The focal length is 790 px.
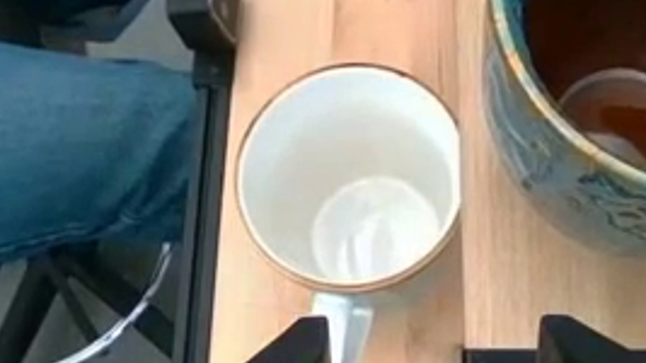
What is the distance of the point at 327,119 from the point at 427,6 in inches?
6.60

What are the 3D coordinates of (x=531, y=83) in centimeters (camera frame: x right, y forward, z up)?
(4.2, 15.7, 2.0)

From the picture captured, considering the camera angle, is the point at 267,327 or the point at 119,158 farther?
the point at 119,158

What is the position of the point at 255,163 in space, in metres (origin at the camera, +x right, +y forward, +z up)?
(-0.027, 0.318, 0.007)

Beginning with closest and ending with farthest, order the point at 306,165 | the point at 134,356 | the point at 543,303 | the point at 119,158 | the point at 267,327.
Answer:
the point at 543,303 < the point at 306,165 < the point at 267,327 < the point at 119,158 < the point at 134,356

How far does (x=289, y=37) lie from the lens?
18.41 inches

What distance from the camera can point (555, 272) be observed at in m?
0.25

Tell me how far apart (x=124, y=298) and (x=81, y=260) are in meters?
0.09

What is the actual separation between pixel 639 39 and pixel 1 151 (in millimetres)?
490

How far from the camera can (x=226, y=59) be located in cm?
46.1

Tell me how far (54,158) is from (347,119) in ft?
1.17

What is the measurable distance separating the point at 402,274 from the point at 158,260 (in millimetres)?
979

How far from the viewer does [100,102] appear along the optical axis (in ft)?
2.04

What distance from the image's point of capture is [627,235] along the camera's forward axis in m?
0.18

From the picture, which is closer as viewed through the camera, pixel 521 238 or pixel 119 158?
pixel 521 238

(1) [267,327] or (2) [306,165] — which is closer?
(2) [306,165]

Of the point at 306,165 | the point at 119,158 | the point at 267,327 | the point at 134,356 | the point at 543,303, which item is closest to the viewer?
the point at 543,303

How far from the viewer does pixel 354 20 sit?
1.524 ft

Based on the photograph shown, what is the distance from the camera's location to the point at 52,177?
612 millimetres

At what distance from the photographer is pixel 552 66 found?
0.25 meters

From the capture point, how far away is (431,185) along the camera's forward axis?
12.28 inches

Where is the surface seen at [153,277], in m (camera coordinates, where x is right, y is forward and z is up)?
(-0.253, 1.192, -0.145)

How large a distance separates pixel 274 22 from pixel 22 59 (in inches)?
10.26
